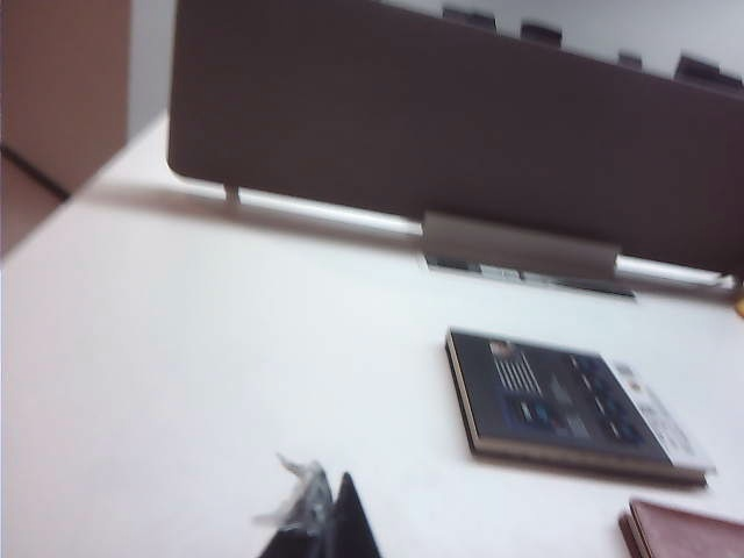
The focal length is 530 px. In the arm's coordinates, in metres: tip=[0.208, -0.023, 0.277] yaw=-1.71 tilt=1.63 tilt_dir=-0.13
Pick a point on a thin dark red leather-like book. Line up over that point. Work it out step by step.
Thin dark red leather-like book: at (657, 531)
Spot straight below the gripper: below the image
Gap right in the image ≈ 0.280 m
Gap up in the image ≈ 0.229 m
Image right, in the arm's axes = (cos(yaw), sin(yaw)) = (cos(-1.71), sin(-1.71)) = (-0.139, -0.990)
Image up, in the arm's axes = (-sin(yaw), cos(yaw)) = (0.990, -0.139)
Move = gap right · image right + gap up · image up = 0.280 · (-0.139, -0.990) + 0.229 · (0.990, -0.139) = (0.188, -0.309) m
Target = tip + move = (0.208, -0.023) + (0.188, -0.309) = (0.396, -0.332) m
Length of the move = √(0.188² + (-0.309)²) = 0.362 m
Lined up before the move (within 0.02 m)? 0.362 ≥ 0.02, so no
